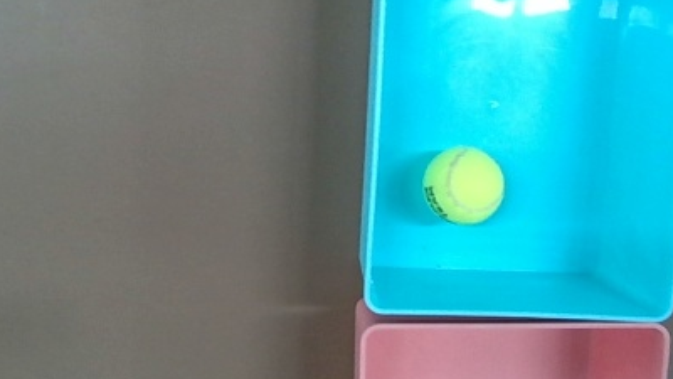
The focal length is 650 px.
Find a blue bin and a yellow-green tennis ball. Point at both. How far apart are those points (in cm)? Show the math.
Blue bin: pixel (540, 29), depth ~ 57.2 cm
Yellow-green tennis ball: pixel (463, 179), depth ~ 52.6 cm
Gap in the image plane ~ 15.6 cm
Depth gap = 57.2 - 52.6 = 4.6 cm
Straight-line distance = sqrt(gap in the image plane**2 + depth gap**2) = sqrt(15.6**2 + 4.6**2) = 16.3 cm
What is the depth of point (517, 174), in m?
0.588
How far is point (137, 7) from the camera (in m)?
0.575
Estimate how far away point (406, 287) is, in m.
0.548
